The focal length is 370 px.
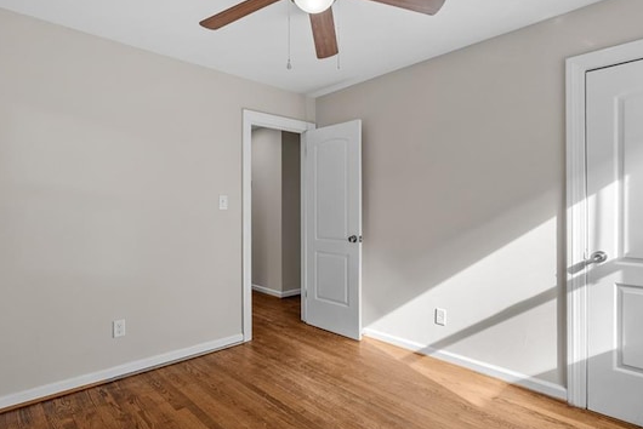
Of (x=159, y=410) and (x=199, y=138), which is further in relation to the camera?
(x=199, y=138)

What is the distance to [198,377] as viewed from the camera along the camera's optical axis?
2.67 metres

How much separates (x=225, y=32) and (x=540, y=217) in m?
2.48

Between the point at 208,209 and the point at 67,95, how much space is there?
127cm

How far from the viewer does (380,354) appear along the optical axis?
10.1 ft

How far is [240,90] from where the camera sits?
340 cm

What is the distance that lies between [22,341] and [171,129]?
5.78ft

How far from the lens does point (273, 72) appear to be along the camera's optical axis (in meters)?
3.29

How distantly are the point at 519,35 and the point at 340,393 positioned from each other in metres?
2.71

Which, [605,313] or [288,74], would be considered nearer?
[605,313]

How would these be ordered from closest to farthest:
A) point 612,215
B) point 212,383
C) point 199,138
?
point 612,215, point 212,383, point 199,138

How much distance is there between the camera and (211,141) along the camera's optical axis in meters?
3.19

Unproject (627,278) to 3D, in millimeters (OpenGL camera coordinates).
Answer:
(1748, -364, -2134)

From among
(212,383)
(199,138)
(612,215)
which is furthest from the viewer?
(199,138)

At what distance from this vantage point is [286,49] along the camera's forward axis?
282 cm

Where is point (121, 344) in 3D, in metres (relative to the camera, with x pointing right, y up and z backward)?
(-1.48, -0.96, -2.69)

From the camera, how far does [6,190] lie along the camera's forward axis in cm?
223

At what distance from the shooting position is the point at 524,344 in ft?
8.30

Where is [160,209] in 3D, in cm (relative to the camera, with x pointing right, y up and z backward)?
(-127, 4, -289)

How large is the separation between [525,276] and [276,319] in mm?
2548

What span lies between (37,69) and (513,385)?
3.82 meters

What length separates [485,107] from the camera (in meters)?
2.71

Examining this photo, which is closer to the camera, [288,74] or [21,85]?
[21,85]
